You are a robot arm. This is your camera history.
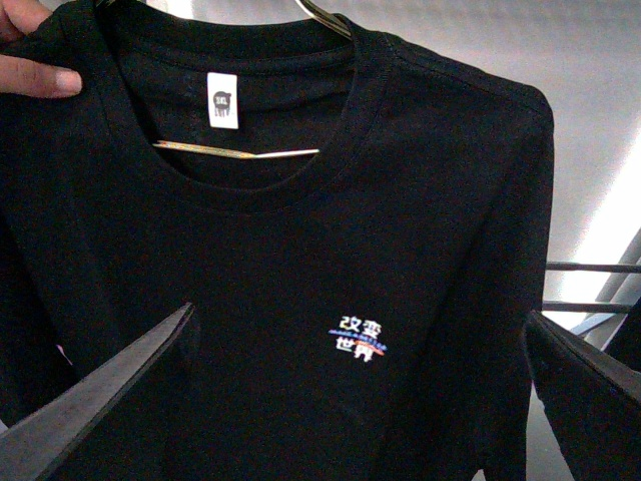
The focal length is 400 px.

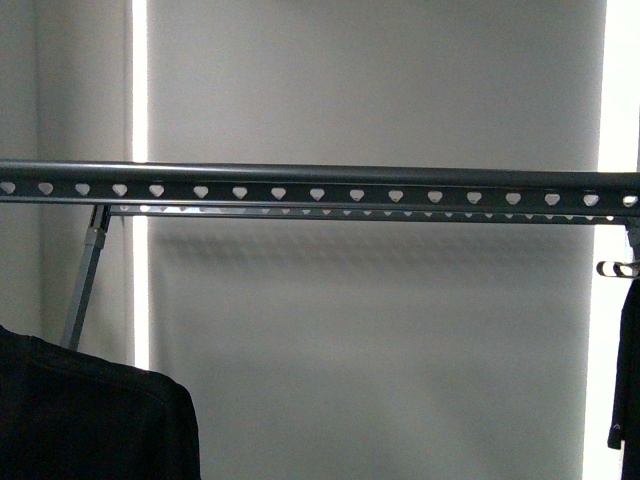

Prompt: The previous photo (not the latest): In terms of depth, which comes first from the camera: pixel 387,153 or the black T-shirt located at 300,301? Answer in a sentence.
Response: Between pixel 387,153 and the black T-shirt located at 300,301, the one more in the foreground is pixel 387,153.

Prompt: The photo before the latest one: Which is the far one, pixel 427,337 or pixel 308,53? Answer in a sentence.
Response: When pixel 427,337 and pixel 308,53 are compared by camera distance, the farther is pixel 427,337.

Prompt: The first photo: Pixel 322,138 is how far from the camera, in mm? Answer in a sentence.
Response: Pixel 322,138 sits 261 millimetres from the camera.

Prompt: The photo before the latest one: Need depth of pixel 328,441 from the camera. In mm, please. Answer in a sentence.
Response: The distance between the lens and pixel 328,441 is 380 millimetres.

